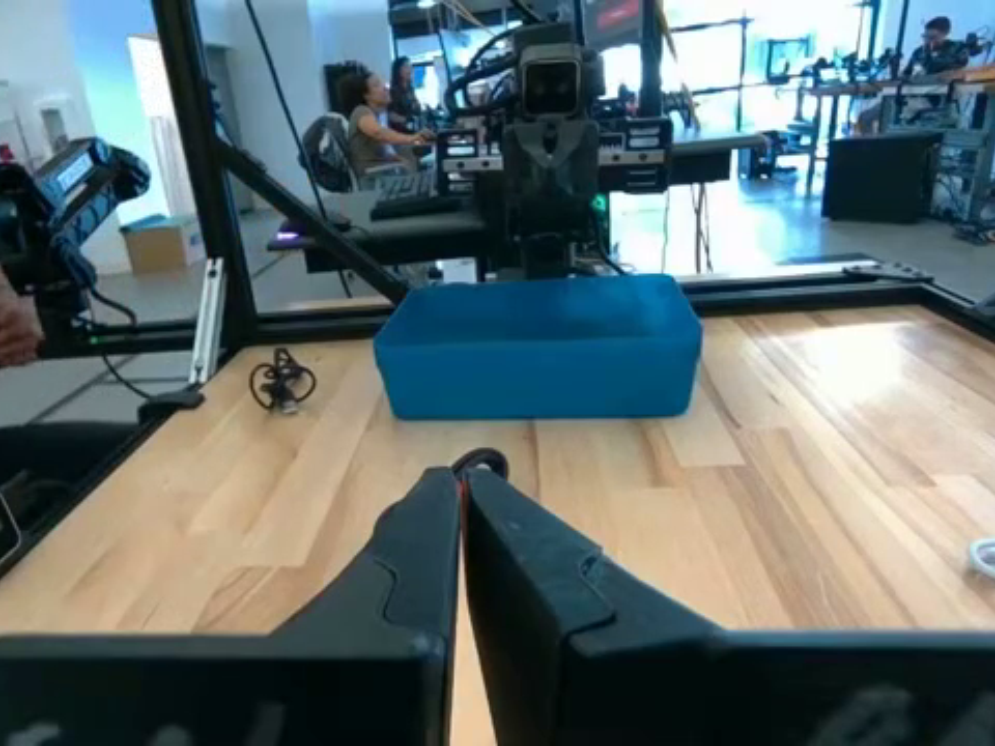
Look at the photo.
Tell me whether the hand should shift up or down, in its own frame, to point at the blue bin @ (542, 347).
Down

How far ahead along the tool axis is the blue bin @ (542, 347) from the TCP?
14.6 in

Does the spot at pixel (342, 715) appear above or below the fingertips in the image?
Below

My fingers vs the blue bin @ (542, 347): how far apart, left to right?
Right: 3.5 in

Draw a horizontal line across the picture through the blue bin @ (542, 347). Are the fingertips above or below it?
Below

